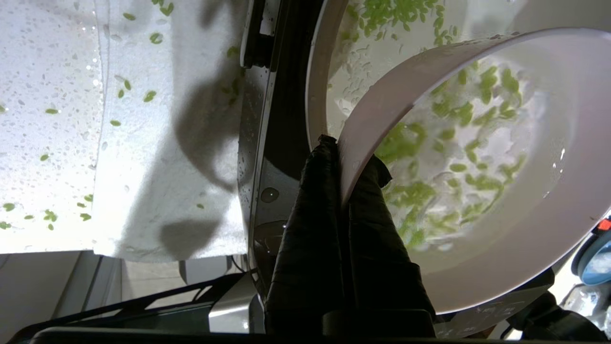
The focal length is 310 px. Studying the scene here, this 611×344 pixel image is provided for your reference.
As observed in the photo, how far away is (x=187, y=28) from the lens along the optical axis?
282mm

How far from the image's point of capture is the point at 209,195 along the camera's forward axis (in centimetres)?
36.3

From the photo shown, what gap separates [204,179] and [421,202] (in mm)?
253

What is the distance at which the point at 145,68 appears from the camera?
0.936ft

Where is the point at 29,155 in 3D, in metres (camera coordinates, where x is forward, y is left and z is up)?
(0.288, 0.259, 0.019)

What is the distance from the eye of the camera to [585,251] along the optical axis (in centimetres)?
71.1

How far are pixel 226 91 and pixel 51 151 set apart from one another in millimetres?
175

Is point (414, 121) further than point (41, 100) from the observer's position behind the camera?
No

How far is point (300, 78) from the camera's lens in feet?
0.510

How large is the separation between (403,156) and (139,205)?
296 mm

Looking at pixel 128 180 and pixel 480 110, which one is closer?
pixel 480 110

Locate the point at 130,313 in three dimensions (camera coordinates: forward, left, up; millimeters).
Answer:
(393, 224, -175)

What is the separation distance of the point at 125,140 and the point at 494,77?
31.4cm

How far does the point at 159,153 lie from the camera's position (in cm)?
32.4

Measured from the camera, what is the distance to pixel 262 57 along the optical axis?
15.9cm

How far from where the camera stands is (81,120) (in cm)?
28.9
